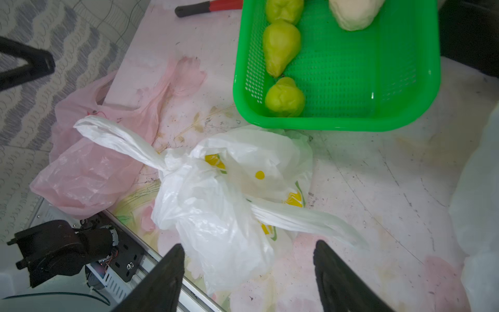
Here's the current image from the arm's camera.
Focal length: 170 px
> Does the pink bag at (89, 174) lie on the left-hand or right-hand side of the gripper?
Left.
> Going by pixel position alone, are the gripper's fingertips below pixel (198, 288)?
No.
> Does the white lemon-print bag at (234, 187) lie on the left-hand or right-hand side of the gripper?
Left.
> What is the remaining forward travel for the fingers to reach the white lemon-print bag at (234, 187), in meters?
0.076 m.
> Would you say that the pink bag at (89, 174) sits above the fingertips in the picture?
Yes.
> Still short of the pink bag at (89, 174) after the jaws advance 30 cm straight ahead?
No.
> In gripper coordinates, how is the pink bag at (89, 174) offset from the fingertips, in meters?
Left by 0.306 m, then down by 0.097 m, then forward by 0.216 m.
